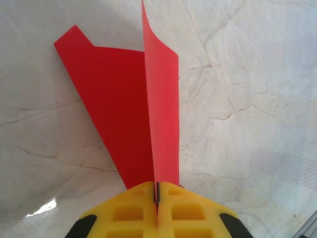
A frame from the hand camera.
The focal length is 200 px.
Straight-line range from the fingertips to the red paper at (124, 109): 4.9 cm.
